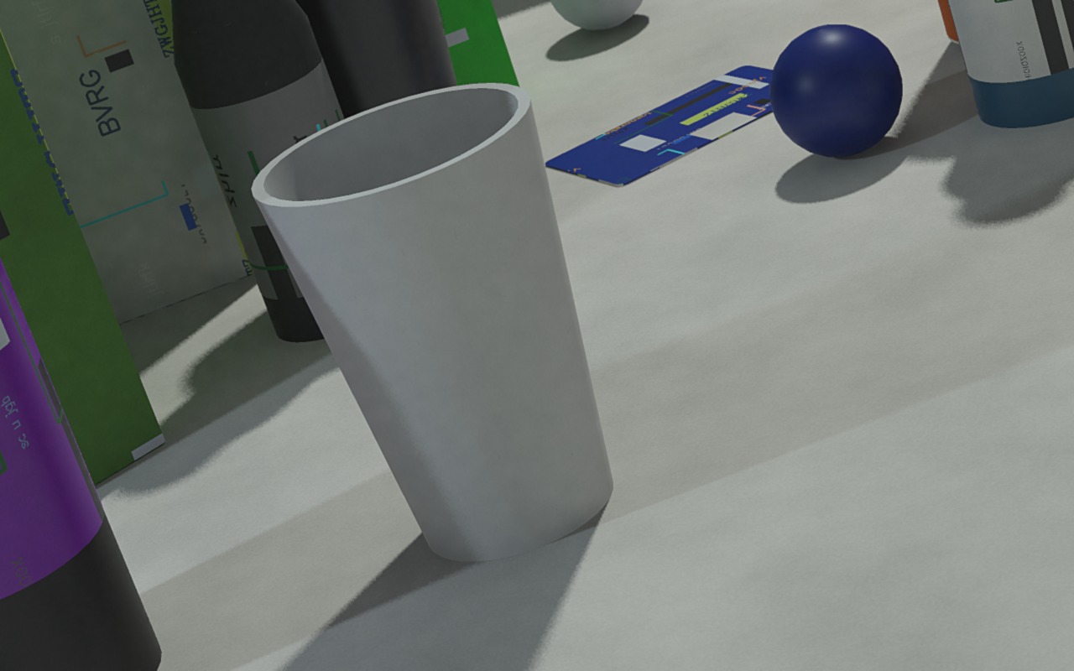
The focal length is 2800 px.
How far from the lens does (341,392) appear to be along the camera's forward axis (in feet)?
2.68

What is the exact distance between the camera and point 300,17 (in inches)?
33.20

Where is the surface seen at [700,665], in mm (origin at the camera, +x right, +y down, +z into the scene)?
(35, 71, 603)

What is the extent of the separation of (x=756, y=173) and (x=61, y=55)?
227mm

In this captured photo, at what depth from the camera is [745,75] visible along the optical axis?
971 millimetres

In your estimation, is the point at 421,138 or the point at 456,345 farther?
the point at 421,138

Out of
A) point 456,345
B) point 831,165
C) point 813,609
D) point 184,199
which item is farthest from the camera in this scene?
point 184,199

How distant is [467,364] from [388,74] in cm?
24.2

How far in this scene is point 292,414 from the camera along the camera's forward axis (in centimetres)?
81.3

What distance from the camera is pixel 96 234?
92.6 cm

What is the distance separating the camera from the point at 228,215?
3.064 feet

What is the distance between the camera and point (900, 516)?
637 mm

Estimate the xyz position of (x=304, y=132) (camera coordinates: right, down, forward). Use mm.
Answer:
(-70, -61, 842)

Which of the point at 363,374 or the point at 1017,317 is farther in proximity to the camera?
the point at 1017,317

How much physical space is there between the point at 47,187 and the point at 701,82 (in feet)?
0.91

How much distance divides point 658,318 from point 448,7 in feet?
0.81

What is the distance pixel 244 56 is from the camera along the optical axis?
0.83 meters
